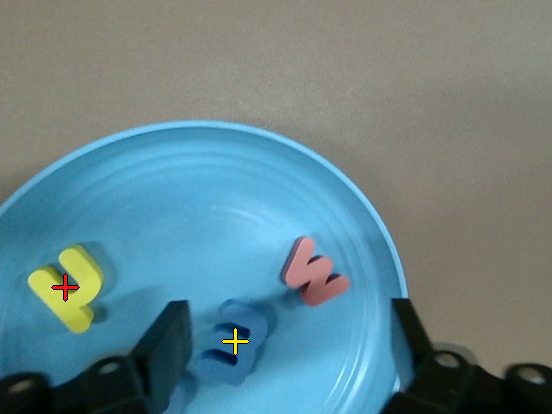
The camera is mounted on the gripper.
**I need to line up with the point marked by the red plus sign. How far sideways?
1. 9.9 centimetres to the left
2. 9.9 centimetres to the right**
1

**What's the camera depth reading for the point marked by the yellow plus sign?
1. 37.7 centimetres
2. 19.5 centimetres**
2

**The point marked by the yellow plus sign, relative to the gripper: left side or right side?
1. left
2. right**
1

